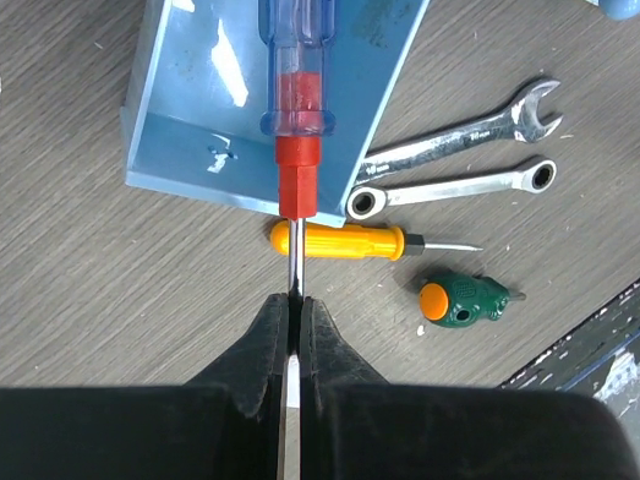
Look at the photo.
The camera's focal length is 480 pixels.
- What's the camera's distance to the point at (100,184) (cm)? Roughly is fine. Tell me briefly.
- Along the camera's viewing axis, the point at (100,184) is 20 centimetres out.
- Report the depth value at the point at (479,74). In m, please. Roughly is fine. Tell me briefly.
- The point at (479,74) has a depth from the camera of 0.25 metres.
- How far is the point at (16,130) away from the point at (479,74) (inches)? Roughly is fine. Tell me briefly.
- Measured in 3D, the distance from the point at (16,130) to the point at (479,74) is 9 inches.
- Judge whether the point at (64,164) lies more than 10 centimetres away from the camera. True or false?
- True
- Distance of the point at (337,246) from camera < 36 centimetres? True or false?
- True
